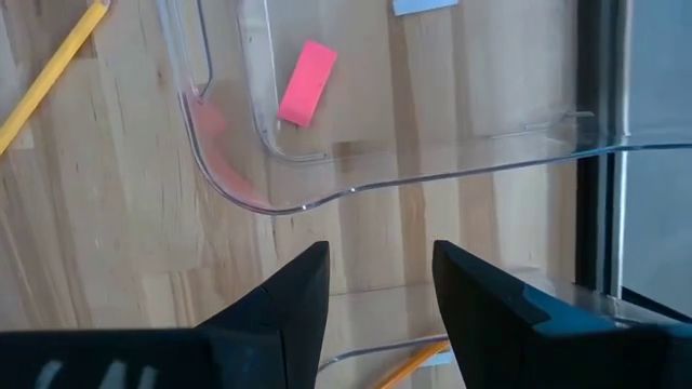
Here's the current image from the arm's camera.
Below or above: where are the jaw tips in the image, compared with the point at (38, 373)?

above

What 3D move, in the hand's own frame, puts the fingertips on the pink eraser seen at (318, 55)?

3.2cm left, 6.1cm up, 14.4cm forward

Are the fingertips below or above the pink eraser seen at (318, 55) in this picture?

below

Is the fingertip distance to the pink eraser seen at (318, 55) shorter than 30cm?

yes

